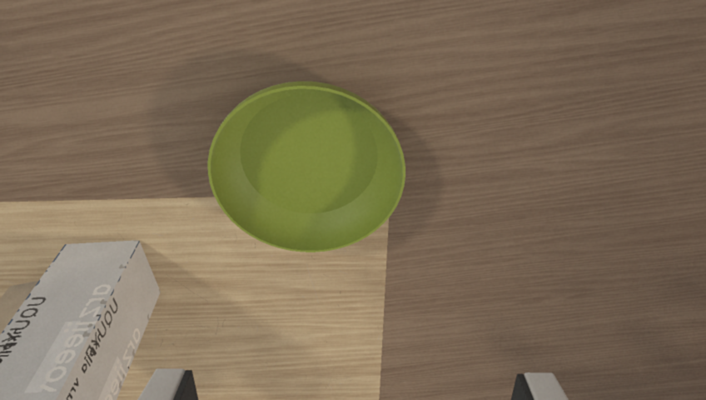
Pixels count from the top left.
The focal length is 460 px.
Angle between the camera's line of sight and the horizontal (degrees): 54
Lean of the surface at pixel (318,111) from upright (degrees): 90
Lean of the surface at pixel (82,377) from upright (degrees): 0
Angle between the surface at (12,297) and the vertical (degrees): 0
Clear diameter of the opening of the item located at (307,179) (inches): 4
